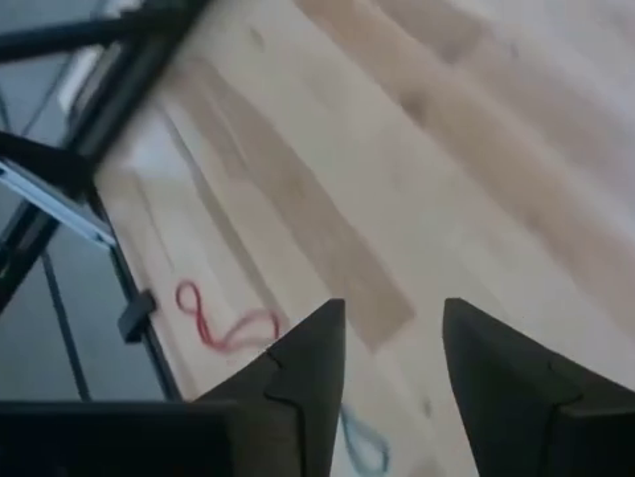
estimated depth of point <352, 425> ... 303 mm
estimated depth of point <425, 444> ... 271 mm
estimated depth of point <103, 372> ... 1932 mm
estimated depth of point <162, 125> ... 496 mm
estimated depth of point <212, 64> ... 461 mm
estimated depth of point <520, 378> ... 64 mm
